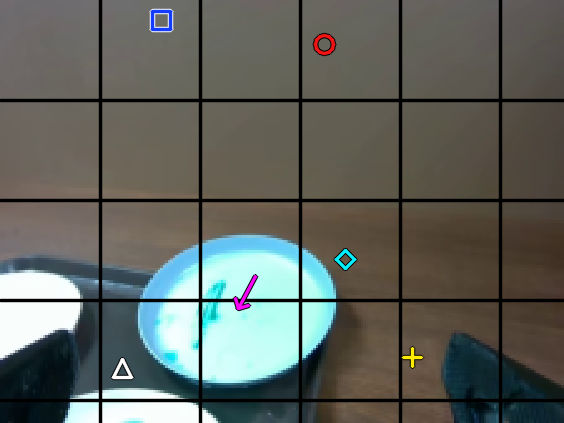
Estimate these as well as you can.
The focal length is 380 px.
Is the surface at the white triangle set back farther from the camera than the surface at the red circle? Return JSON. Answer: {"estimate": false}
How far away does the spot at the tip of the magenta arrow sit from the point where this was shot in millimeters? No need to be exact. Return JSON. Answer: {"estimate_mm": 367}
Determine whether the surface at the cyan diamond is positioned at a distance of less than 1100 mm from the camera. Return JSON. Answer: {"estimate": true}
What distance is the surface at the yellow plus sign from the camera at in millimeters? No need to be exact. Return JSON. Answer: {"estimate_mm": 337}
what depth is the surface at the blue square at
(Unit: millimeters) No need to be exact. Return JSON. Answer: {"estimate_mm": 543}
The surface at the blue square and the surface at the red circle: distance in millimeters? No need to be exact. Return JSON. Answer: {"estimate_mm": 241}
